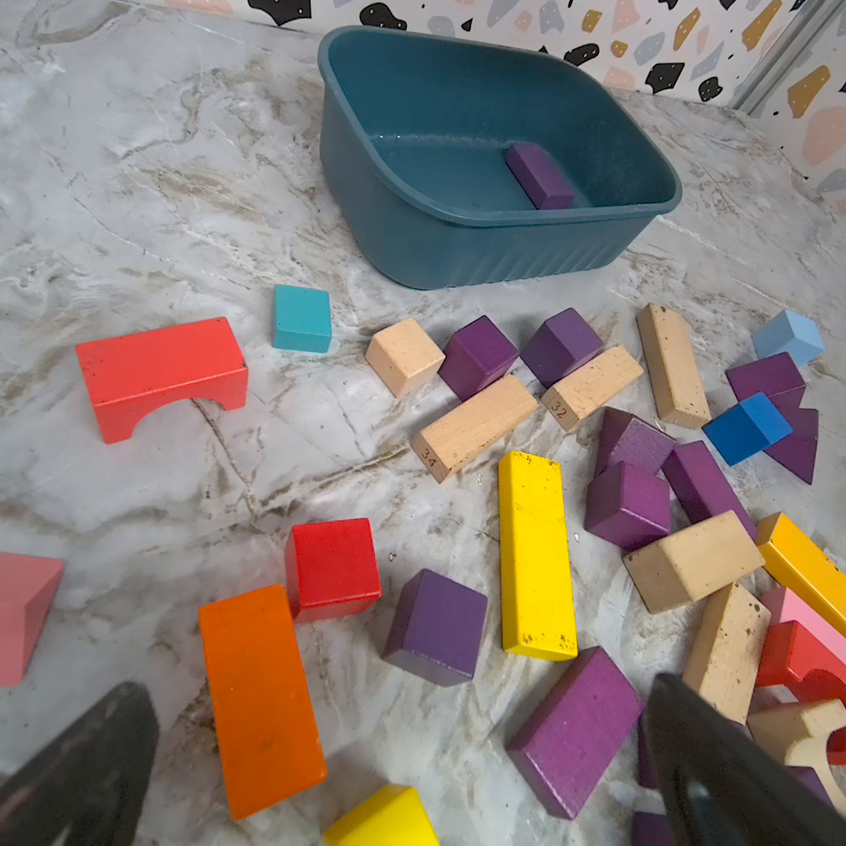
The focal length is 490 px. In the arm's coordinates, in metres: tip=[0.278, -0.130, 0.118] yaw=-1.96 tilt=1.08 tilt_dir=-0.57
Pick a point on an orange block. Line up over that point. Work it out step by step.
Orange block: pixel (265, 722)
Spot straight below the gripper: (314, 730)
Offset right in the picture ≈ -0.019 m
Offset up in the picture ≈ 0.000 m
Picture right, in the arm's axes = (cos(yaw), sin(yaw)) = (cos(-1.96), sin(-1.96)) = (-0.379, -0.925)
Picture up, in the arm's axes = (-sin(yaw), cos(yaw)) = (0.925, -0.379)
Move = offset right × picture right + offset up × picture up = -0.019 × (-0.379, -0.925) + 0.000 × (0.925, -0.379) = (0.007, 0.018) m
Goal = tip + move = (0.278, -0.130) + (0.007, 0.018) = (0.285, -0.112) m
Distance to move = √(0.007² + 0.018²) = 0.019 m
Lined up before moving (within 0.02 m)? 0.019 < 0.02, so yes
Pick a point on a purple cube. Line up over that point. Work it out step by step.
Purple cube: pixel (562, 749)
Spot straight below the gripper: (314, 730)
Offset right in the picture ≈ 0.095 m
Offset up in the picture ≈ -0.007 m
Picture right, in the arm's axes = (cos(yaw), sin(yaw)) = (cos(-1.96), sin(-1.96)) = (-0.379, -0.925)
Picture up, in the arm's axes = (-sin(yaw), cos(yaw)) = (0.925, -0.379)
Move = offset right × picture right + offset up × picture up = 0.095 × (-0.379, -0.925) + (-0.007) × (0.925, -0.379) = (-0.042, -0.085) m
Goal = tip + move = (0.278, -0.130) + (-0.042, -0.085) = (0.236, -0.215) m
Distance to move = √((-0.042)² + (-0.085)²) = 0.095 m
Lined up before moving (within 0.02 m)? 0.095 ≥ 0.02, so no
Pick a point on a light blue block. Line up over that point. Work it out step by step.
Light blue block: pixel (299, 305)
Spot straight below the gripper: (314, 730)
Offset right in the picture ≈ -0.027 m
Offset up in the picture ≈ 0.171 m
Picture right, in the arm's axes = (cos(yaw), sin(yaw)) = (cos(-1.96), sin(-1.96)) = (-0.379, -0.925)
Picture up, in the arm's axes = (-sin(yaw), cos(yaw)) = (0.925, -0.379)
Move = offset right × picture right + offset up × picture up = -0.027 × (-0.379, -0.925) + 0.171 × (0.925, -0.379) = (0.168, -0.040) m
Goal = tip + move = (0.278, -0.130) + (0.168, -0.040) = (0.446, -0.170) m
Distance to move = √(0.168² + (-0.040)²) = 0.173 m
Lined up before moving (within 0.02 m)? 0.173 ≥ 0.02, so no
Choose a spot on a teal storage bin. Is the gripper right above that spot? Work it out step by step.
Teal storage bin: pixel (431, 101)
Spot straight below the gripper: (314, 730)
Offset right in the picture ≈ 0.045 m
Offset up in the picture ≈ 0.371 m
Picture right, in the arm's axes = (cos(yaw), sin(yaw)) = (cos(-1.96), sin(-1.96)) = (-0.379, -0.925)
Picture up, in the arm's axes = (-sin(yaw), cos(yaw)) = (0.925, -0.379)
Move = offset right × picture right + offset up × picture up = 0.045 × (-0.379, -0.925) + 0.371 × (0.925, -0.379) = (0.326, -0.182) m
Goal = tip + move = (0.278, -0.130) + (0.326, -0.182) = (0.604, -0.312) m
Distance to move = √(0.326² + (-0.182)²) = 0.373 m
Lined up (within 0.02 m)? 0.373 ≥ 0.02, so no
